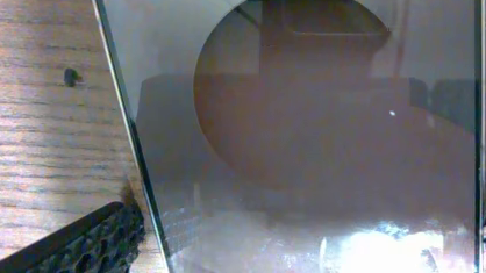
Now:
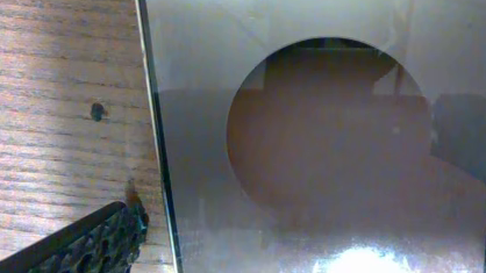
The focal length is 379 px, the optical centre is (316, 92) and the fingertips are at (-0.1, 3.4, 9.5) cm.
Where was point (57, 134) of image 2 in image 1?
[32, 103]
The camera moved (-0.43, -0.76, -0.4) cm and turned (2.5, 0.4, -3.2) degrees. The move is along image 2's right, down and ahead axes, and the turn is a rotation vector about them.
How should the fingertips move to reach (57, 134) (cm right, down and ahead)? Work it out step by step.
In image 1: (32, 103)
Lens distortion: small
Without the rotation = (32, 103) rotated by (-2.5, -0.4, 3.2) degrees = (27, 104)
Shift in x = 27 - 57 = -30 px
Pixels from centre = 27 - 316 = -289 px
Depth = (focal length * move right - pixels from centre * move ahead) / shift = (379 * (-0.43) - (-289) * (-0.4)) / (-30) = (-162.97 - 115.6) / (-30) = -278.57 / (-30) = 9.3 cm
Right of the camera = (x - centre x) * depth / focal length = (57 - 316) * 9.3 / 379 = -6.4 cm
Down from the camera = (y - centre y) * depth / focal length = (134 - 92) * 9.3 / 379 = 1.0 cm
From the fingertips = (right, down, depth) - fingertips = (-6.4, 1.0, 9.3) - (-0.1, 3.4, 9.5) = (-6.3, -2.4, -0.2) cm
If I closed now, would that point be between the fingertips? no
